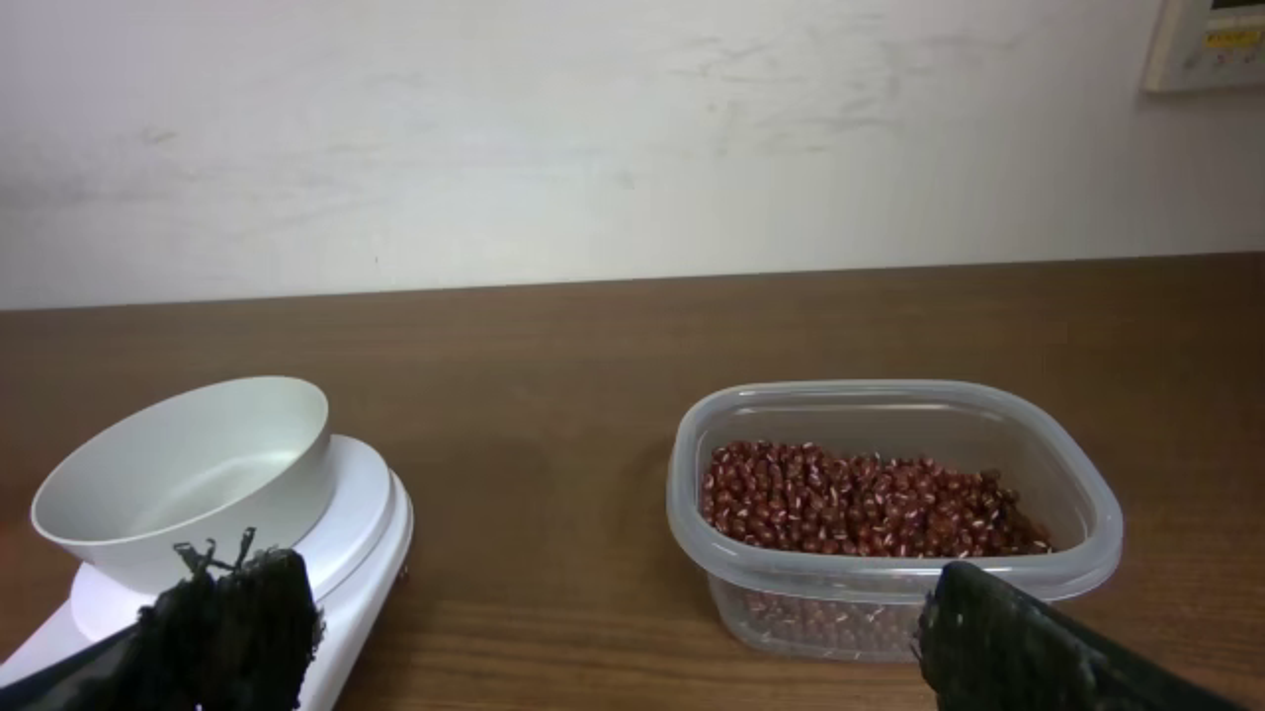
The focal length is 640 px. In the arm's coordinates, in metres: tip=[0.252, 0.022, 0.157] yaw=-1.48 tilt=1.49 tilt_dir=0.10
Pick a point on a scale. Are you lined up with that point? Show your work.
Scale: pixel (352, 546)
Where the gripper would land if lowered straight down: below the picture
Gap right in the picture ≈ -0.145 m
Gap up in the picture ≈ 0.151 m
Picture right, in the arm's axes = (cos(yaw), sin(yaw)) = (cos(-1.48), sin(-1.48)) = (0.091, -0.996)
Picture up, in the arm's axes = (-sin(yaw), cos(yaw)) = (0.996, 0.091)
Move = gap right * picture right + gap up * picture up = -0.145 * (0.091, -0.996) + 0.151 * (0.996, 0.091) = (0.137, 0.158) m
Goal = tip + move = (0.252, 0.022) + (0.137, 0.158) = (0.389, 0.180) m
Distance to move = sqrt(0.137^2 + 0.158^2) = 0.209 m
Lined up (within 0.02 m)? 0.209 >= 0.02, so no
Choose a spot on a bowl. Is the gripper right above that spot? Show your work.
Bowl: pixel (208, 467)
Where the gripper would land if lowered straight down: below the picture
Gap right in the picture ≈ -0.242 m
Gap up in the picture ≈ 0.203 m
Picture right, in the arm's axes = (cos(yaw), sin(yaw)) = (cos(-1.48), sin(-1.48)) = (0.091, -0.996)
Picture up, in the arm's axes = (-sin(yaw), cos(yaw)) = (0.996, 0.091)
Move = gap right * picture right + gap up * picture up = -0.242 * (0.091, -0.996) + 0.203 * (0.996, 0.091) = (0.180, 0.260) m
Goal = tip + move = (0.252, 0.022) + (0.180, 0.260) = (0.432, 0.282) m
Distance to move = sqrt(0.180^2 + 0.260^2) = 0.316 m
Lined up (within 0.02 m)? 0.316 >= 0.02, so no
